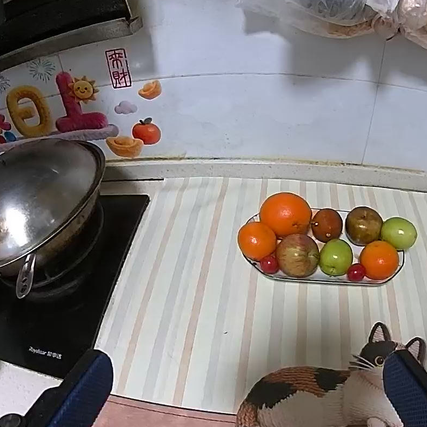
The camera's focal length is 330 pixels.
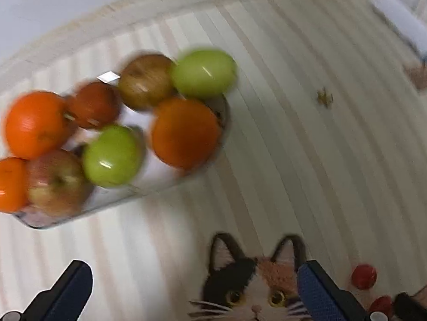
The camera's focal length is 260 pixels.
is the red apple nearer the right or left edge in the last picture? Left.
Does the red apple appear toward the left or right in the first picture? Right.
